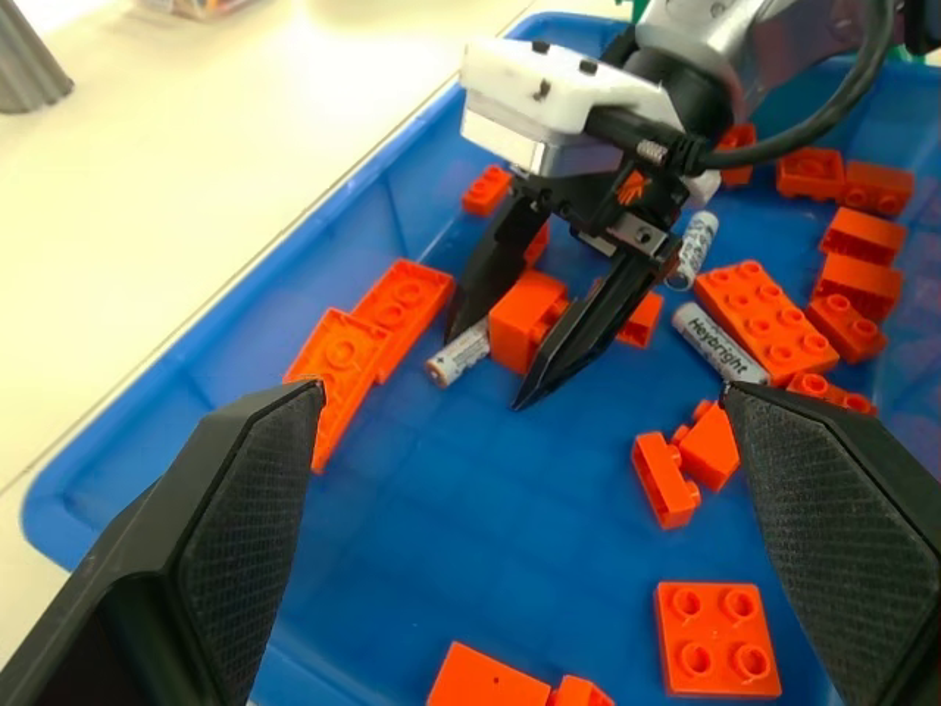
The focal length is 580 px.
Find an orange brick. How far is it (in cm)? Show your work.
Pixel: (740, 294)
Edges: (717, 269), (808, 371)
Size in pixels = sqrt((808 - 717)**2 + (371 - 269)**2) = 137 px
True size ~ 5.9 cm
Distance from the camera = focal length * true size / size in pixels = 580 * 5.9 / 137 = 25.0 cm
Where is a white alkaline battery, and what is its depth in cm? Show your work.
Pixel: (446, 366)
Edges: (432, 377), (487, 334)
Size in pixels = sqrt((487 - 432)**2 + (377 - 334)**2) = 70 px
True size ~ 2.9 cm
Distance from the camera = focal length * true size / size in pixels = 580 * 2.9 / 70 = 24.0 cm
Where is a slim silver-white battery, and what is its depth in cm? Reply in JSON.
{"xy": [700, 231], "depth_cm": 26.8}
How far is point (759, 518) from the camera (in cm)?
9.0
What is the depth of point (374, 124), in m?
0.39
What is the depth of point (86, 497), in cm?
16.4
